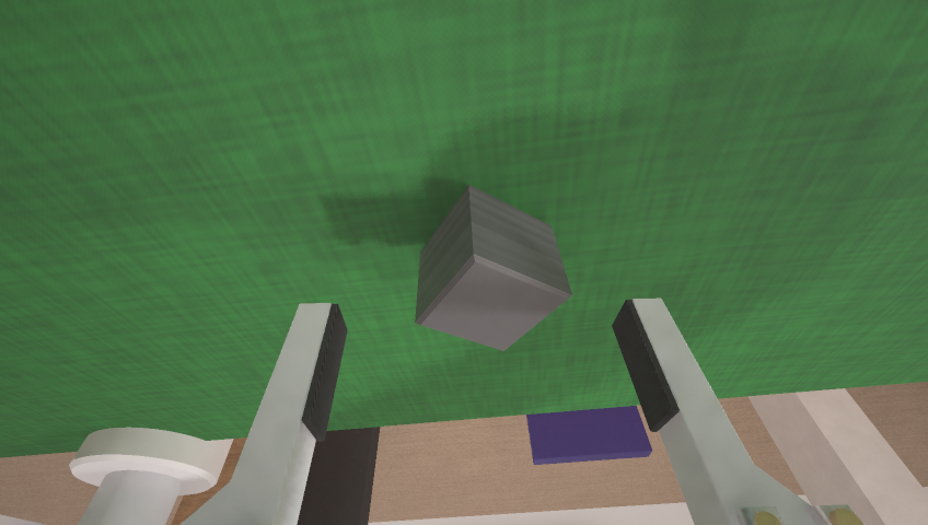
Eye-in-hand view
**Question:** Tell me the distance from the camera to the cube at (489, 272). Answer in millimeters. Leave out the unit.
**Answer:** 102

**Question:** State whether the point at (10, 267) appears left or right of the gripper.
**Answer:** left

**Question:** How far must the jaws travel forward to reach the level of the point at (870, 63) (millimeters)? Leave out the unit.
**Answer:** 39

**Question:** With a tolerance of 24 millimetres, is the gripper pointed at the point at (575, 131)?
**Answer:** no

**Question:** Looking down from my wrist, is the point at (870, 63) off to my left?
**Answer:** no

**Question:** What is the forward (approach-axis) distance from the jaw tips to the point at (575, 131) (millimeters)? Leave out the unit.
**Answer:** 39

